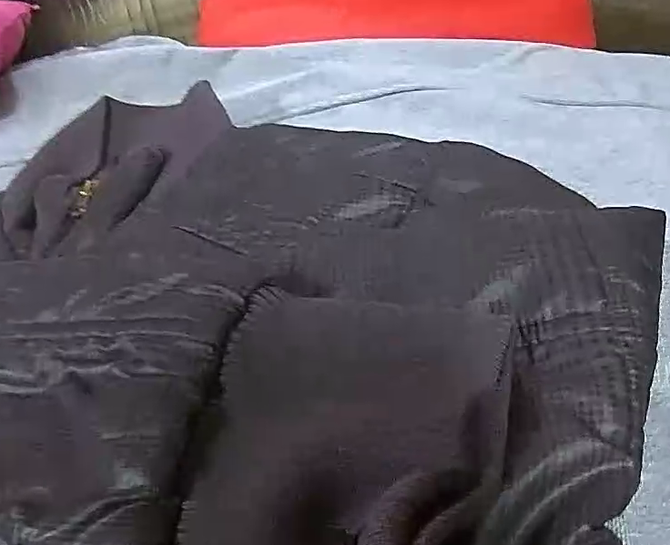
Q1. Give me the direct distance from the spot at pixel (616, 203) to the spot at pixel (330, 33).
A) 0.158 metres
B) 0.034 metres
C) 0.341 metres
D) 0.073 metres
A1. C

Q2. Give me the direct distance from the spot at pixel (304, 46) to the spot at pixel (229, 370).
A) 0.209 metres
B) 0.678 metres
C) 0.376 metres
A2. C

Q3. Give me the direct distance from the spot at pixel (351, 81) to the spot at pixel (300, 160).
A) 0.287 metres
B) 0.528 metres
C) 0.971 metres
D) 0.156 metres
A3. D

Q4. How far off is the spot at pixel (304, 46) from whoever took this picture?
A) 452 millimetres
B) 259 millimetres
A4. A

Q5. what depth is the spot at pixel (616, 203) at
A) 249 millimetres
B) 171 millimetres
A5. A

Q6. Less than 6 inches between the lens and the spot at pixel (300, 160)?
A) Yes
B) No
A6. B

